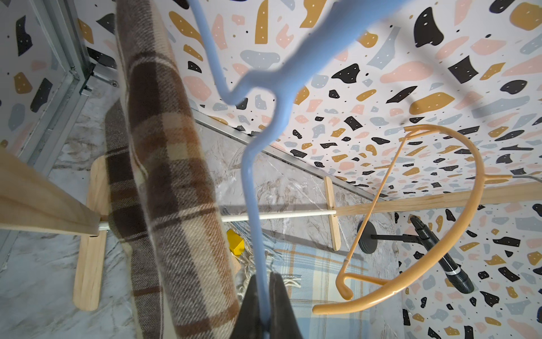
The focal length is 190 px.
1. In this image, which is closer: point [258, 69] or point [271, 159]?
point [258, 69]
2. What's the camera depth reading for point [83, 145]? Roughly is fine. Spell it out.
thirty-two centimetres
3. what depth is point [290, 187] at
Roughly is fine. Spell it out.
fifty-five centimetres
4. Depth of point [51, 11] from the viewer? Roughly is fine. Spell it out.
twenty-six centimetres
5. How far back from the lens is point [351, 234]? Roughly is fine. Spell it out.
sixty-six centimetres
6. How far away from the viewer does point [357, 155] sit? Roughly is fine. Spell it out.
fifty-six centimetres
